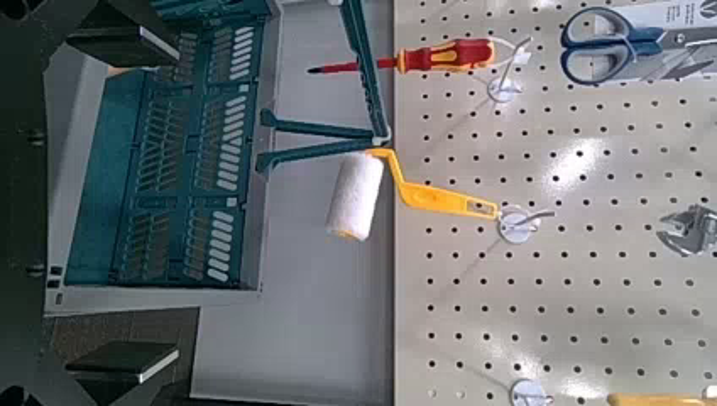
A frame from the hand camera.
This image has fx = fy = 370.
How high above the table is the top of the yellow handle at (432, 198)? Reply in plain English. Its top is 0.118 m up.
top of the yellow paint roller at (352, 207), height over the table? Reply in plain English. It reaches 0.147 m.
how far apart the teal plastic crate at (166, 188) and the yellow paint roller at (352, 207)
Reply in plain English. Straight line: 0.182 m.
